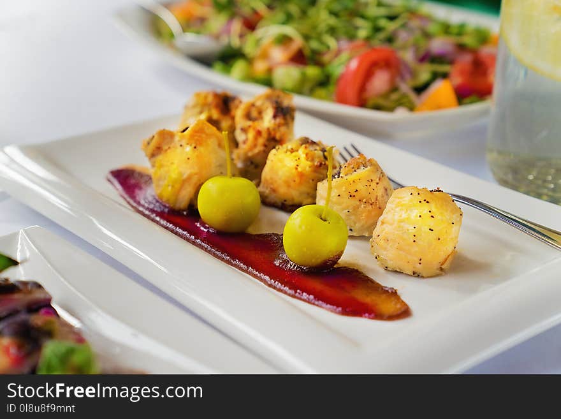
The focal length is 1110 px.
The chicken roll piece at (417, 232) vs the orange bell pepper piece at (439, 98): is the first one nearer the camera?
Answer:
Yes.
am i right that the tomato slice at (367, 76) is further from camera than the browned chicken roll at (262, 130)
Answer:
Yes.
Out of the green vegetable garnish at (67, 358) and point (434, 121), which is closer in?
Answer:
green vegetable garnish at (67, 358)
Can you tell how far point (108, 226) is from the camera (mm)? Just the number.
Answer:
521
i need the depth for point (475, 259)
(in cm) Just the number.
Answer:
51.0
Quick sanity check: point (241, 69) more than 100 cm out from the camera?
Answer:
No.
